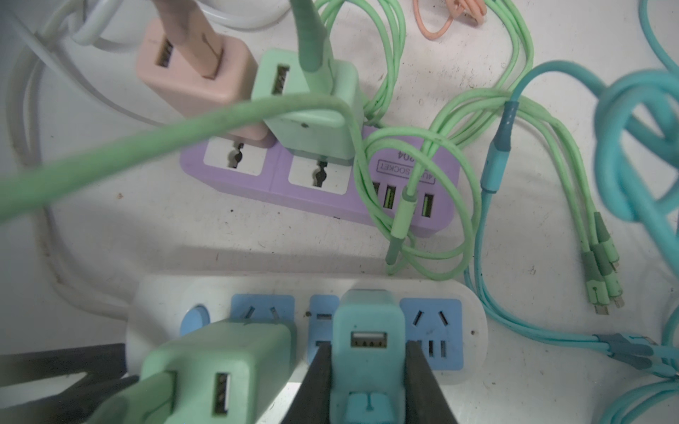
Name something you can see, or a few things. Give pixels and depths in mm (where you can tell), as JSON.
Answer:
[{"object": "pink charger", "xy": [195, 80], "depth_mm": 90}, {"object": "green charger", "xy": [313, 115]}, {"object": "white power strip", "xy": [471, 318], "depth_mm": 120}, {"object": "teal plug", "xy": [366, 318], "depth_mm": 82}, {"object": "purple power strip", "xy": [318, 195], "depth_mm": 131}]

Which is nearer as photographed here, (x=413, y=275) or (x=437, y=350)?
(x=437, y=350)

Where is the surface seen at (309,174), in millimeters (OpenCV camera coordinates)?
(-29, -25, 132)

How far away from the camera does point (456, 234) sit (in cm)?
15.9

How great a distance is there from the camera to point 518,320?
0.150 meters

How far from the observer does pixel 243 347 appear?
86 millimetres

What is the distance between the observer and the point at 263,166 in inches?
5.24

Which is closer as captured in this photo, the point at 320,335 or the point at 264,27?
the point at 320,335

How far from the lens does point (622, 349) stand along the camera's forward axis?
0.463ft

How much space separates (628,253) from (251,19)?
30.4 cm

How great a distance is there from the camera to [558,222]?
160 millimetres

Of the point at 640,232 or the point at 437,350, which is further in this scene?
the point at 640,232

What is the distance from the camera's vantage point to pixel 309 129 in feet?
0.318

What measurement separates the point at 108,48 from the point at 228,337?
22.6 cm

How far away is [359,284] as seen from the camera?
12.5cm

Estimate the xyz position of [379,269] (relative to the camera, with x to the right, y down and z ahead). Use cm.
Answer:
(1.2, 2.9, 15.4)

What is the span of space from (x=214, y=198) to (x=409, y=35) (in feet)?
0.594

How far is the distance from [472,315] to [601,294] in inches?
4.07
